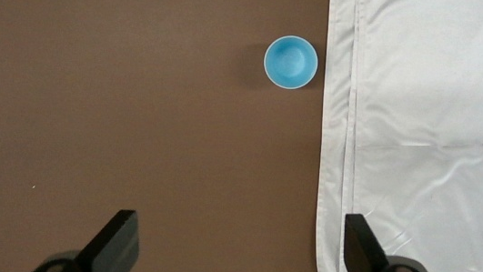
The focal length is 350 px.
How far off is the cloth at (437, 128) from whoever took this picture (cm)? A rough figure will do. 59 cm
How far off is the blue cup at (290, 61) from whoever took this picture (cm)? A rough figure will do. 58 cm
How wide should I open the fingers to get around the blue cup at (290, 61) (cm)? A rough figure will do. 9 cm
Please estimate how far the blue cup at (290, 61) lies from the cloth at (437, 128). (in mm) 273 mm
